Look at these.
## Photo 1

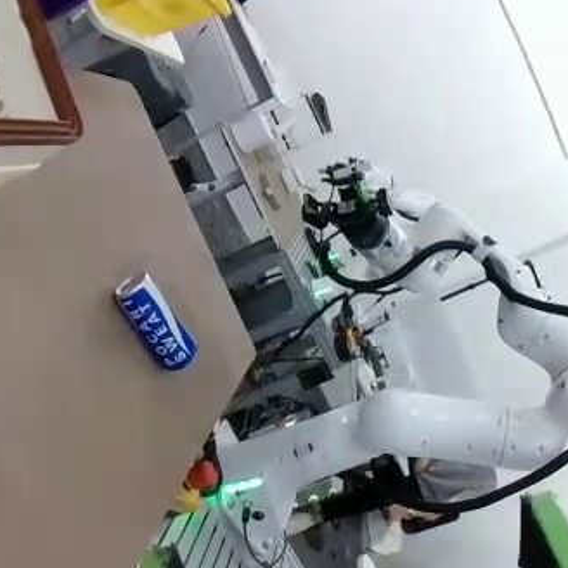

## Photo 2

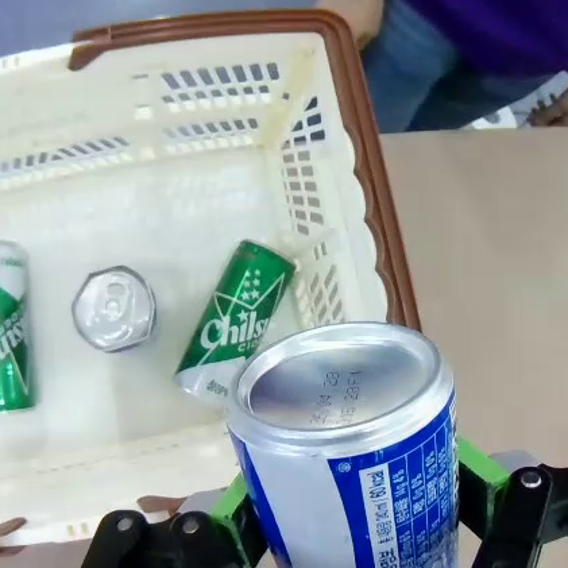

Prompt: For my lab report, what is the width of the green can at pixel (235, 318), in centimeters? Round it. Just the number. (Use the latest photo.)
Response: 5

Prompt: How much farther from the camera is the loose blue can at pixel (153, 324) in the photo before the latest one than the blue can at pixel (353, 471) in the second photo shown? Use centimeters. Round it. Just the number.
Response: 69

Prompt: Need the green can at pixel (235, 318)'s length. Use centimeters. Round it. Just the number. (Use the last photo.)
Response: 13

